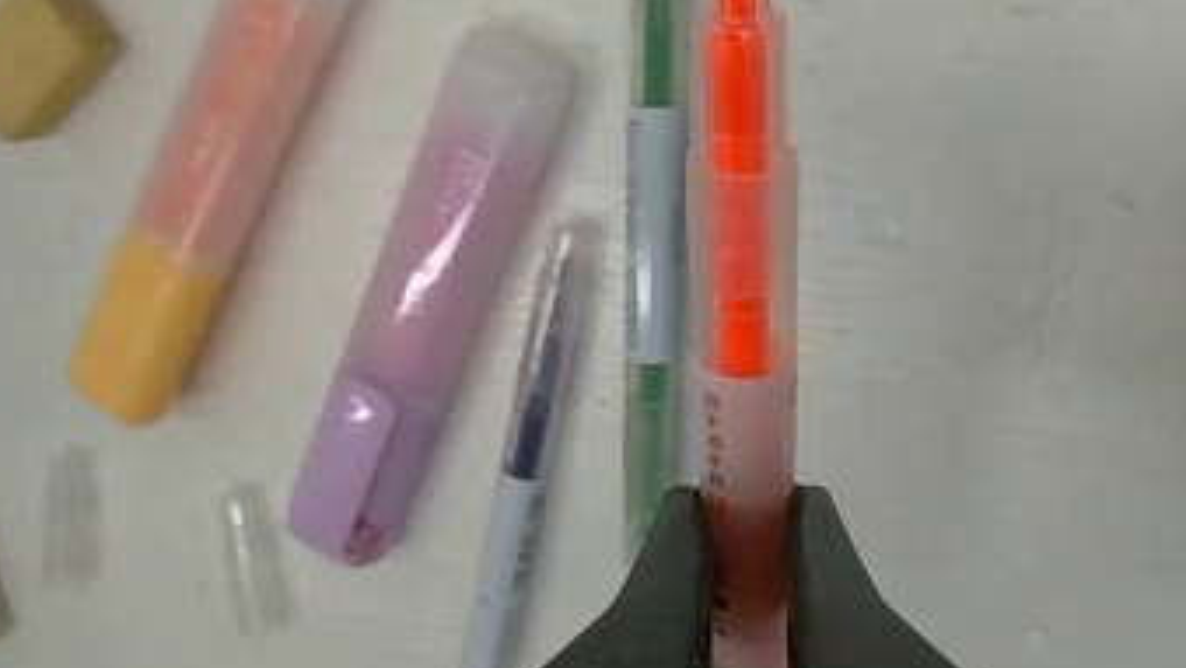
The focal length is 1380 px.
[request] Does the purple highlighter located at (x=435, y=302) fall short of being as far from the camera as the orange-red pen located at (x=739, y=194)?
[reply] no
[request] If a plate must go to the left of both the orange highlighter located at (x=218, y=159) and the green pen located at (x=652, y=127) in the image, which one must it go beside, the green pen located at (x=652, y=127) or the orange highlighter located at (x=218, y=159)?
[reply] the orange highlighter
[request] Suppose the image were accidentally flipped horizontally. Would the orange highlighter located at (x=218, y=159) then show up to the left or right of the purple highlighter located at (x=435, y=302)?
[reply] right
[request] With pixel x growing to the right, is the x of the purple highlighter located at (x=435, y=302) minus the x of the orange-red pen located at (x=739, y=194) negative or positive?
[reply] negative
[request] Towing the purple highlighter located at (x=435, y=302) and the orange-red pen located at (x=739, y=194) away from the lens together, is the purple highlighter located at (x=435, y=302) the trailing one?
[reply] no
